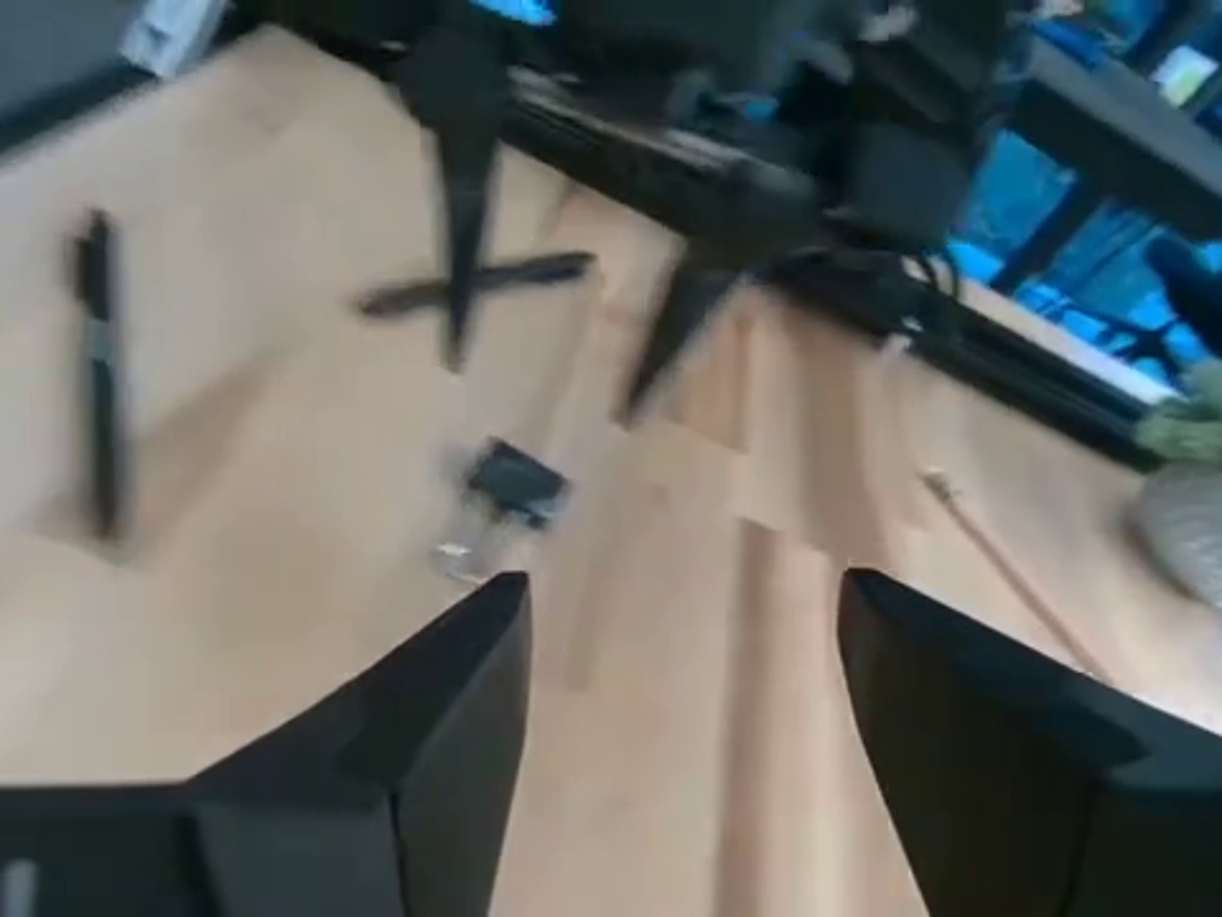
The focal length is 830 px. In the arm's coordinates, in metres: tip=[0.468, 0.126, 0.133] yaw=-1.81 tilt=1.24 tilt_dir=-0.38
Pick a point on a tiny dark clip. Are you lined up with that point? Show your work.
Tiny dark clip: pixel (510, 485)
Where the gripper would land if lowered straight down: below the picture
Offset right in the picture ~ -0.003 m
Offset up in the picture ~ 0.146 m
Picture right, in the arm's axes = (cos(yaw), sin(yaw)) = (cos(-1.81), sin(-1.81)) = (-0.237, -0.972)
Picture up, in the arm's axes = (-sin(yaw), cos(yaw)) = (0.972, -0.237)
Move = offset right * picture right + offset up * picture up = -0.003 * (-0.237, -0.972) + 0.146 * (0.972, -0.237) = (0.143, -0.032) m
Target = tip + move = (0.468, 0.126) + (0.143, -0.032) = (0.611, 0.094) m
Length of the move = sqrt(0.143**2 + (-0.032)**2) = 0.147 m
Lined up (within 0.02 m)? 0.147 >= 0.02, so no
